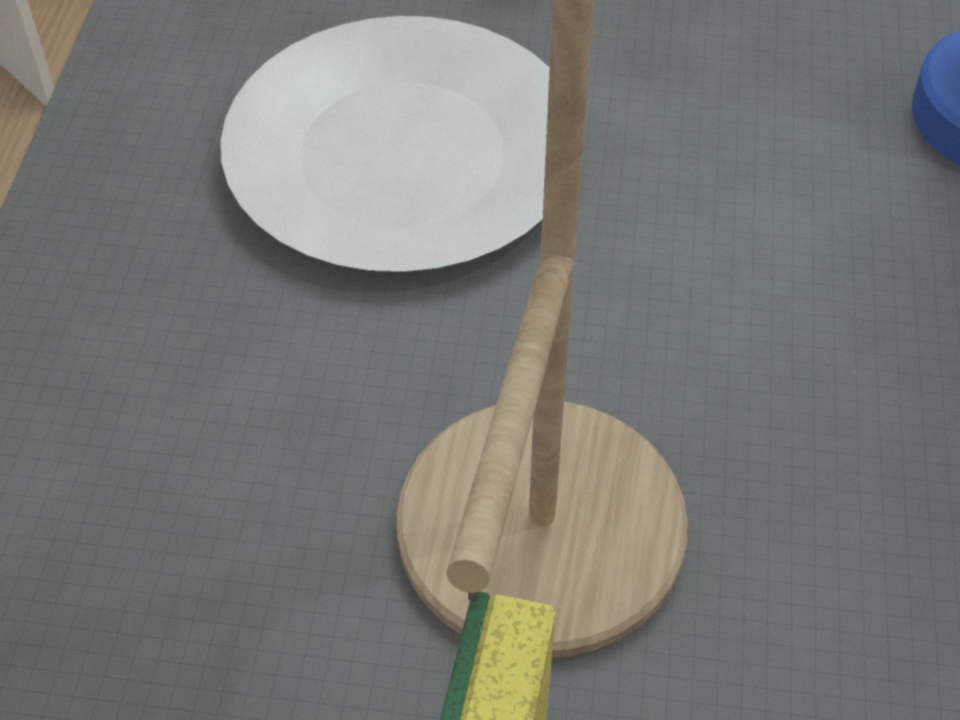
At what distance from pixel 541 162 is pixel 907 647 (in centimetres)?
36.8

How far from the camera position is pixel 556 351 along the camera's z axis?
2.100 feet

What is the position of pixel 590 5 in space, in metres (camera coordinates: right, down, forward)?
(0.037, -0.119, 0.492)

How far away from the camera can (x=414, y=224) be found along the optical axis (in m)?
0.898

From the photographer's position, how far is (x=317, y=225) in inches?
34.97

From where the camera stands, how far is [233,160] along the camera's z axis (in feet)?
2.990

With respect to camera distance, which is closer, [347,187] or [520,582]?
[520,582]

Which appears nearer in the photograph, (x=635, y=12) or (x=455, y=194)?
(x=455, y=194)

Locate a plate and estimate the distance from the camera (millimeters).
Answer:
[392,143], 940 millimeters

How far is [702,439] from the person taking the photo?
0.807 meters

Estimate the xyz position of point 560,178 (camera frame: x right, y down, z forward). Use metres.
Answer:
(0.030, -0.068, 0.554)

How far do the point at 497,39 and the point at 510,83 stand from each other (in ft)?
0.120

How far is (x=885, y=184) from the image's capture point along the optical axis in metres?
0.923

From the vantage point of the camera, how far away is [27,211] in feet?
2.988

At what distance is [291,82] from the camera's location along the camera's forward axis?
3.152 ft

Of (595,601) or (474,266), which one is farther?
(474,266)

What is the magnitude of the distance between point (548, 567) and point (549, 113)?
0.287m

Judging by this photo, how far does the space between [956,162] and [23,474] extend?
59.3 cm
